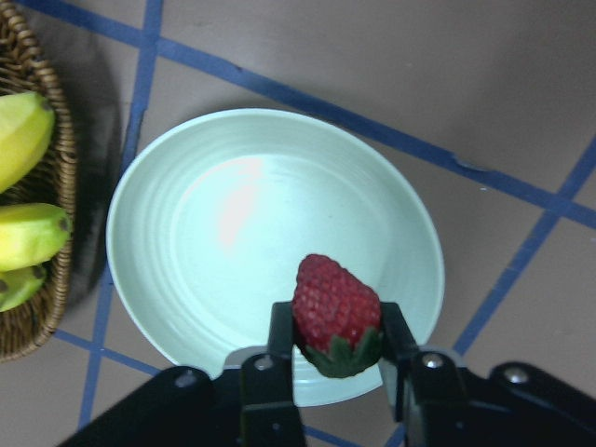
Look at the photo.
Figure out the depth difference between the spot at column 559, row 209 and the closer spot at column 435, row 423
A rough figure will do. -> 16 cm
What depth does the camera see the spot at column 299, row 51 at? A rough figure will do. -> 22 cm
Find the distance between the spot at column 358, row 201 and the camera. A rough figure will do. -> 24 cm
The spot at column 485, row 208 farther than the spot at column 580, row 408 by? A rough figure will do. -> 15 cm
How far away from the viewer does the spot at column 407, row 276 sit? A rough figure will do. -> 25 cm
